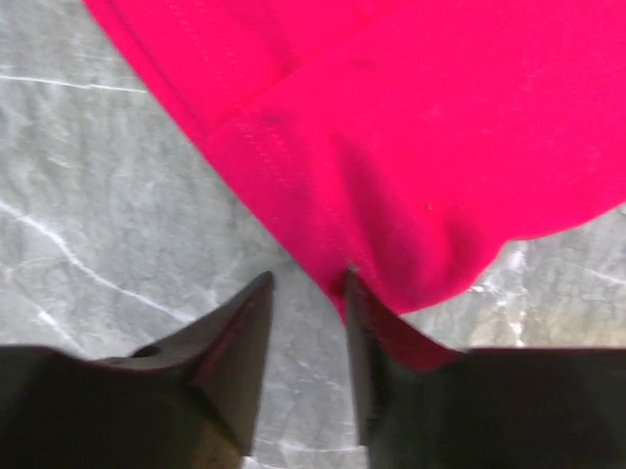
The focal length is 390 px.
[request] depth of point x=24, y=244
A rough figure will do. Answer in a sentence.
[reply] Point x=24, y=244 sits 5 in from the camera.
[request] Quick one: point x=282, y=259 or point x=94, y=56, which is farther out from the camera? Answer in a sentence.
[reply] Between point x=94, y=56 and point x=282, y=259, the one lying at greater depth is point x=282, y=259.
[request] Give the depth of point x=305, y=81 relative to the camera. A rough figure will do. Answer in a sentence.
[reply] The distance between the lens and point x=305, y=81 is 5 in.
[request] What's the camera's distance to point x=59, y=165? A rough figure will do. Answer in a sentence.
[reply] The scene depth at point x=59, y=165 is 5 in.
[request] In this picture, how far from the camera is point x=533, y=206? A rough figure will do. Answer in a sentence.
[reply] Along the camera's viewing axis, point x=533, y=206 is 5 in out.
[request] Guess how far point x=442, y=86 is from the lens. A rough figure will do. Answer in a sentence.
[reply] The image puts point x=442, y=86 at a depth of 5 in.
